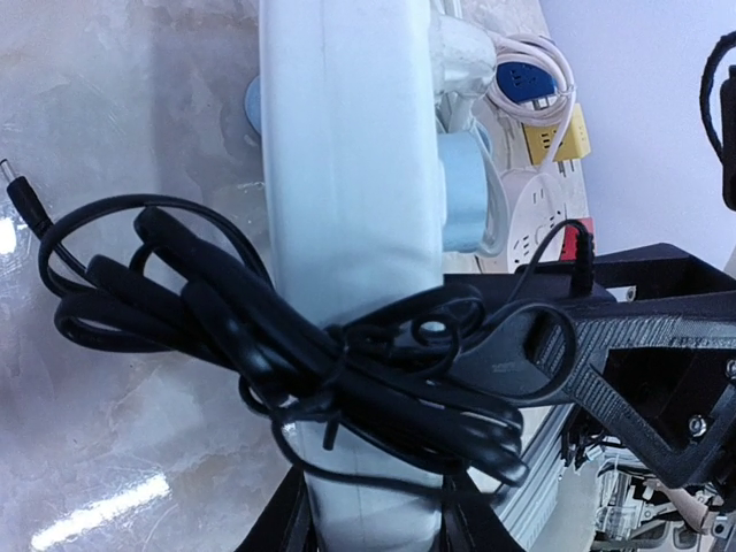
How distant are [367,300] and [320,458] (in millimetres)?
34

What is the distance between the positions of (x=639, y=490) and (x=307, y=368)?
1.588 m

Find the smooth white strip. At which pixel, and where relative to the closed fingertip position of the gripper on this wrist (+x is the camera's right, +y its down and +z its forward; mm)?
[345,173], offset (-5, -68, -30)

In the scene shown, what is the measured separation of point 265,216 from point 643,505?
1.563 meters

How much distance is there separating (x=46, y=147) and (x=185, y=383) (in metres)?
0.103

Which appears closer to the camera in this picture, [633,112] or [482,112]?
[482,112]

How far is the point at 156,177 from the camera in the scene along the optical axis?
13.7cm

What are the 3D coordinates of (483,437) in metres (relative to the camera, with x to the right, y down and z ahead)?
(0.020, 0.028, 0.064)

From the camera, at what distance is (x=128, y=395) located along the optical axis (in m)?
0.126

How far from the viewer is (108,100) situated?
0.396ft

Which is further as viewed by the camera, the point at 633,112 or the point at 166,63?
the point at 633,112

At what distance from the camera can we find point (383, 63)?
6.2 centimetres

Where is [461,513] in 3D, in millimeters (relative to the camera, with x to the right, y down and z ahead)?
(18, 46, 68)

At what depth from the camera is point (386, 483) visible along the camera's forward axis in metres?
0.076

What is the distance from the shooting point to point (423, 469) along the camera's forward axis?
0.226 feet

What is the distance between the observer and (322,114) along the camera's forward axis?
0.206ft

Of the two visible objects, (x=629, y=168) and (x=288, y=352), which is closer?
(x=288, y=352)

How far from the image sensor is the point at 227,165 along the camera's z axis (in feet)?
0.523
